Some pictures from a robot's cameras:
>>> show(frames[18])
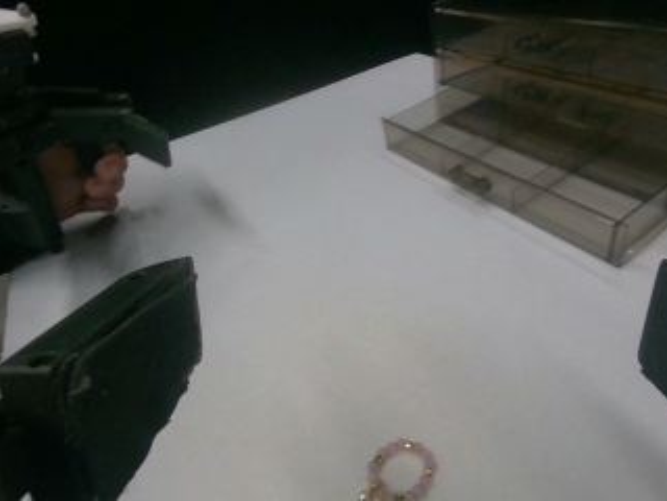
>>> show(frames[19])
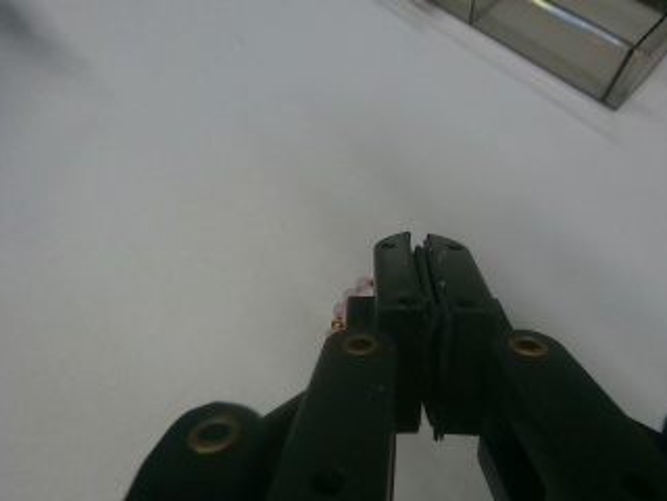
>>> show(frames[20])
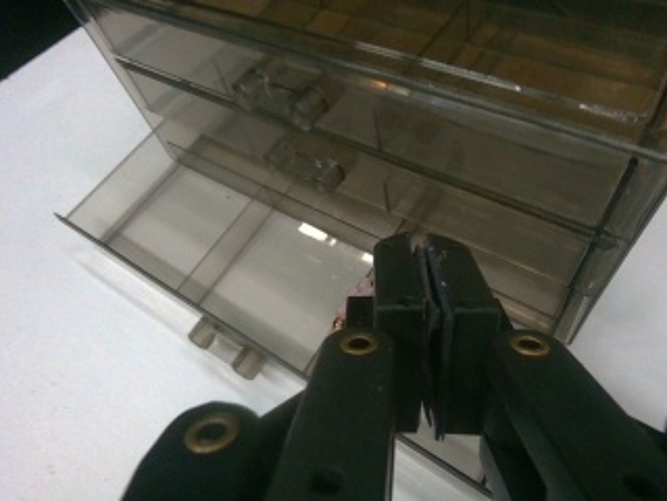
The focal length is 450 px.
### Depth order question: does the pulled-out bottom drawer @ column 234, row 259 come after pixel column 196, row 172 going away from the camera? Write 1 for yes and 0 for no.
0

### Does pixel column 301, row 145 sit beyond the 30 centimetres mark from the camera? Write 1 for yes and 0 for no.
0

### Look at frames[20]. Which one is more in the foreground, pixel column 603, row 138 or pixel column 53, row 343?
pixel column 603, row 138

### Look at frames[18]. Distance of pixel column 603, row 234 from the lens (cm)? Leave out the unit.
24.0

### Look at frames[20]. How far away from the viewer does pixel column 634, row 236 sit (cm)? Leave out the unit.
11.0

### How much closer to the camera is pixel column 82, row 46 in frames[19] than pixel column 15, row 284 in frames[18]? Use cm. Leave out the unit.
12.4

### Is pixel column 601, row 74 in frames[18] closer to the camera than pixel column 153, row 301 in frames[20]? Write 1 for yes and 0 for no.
0

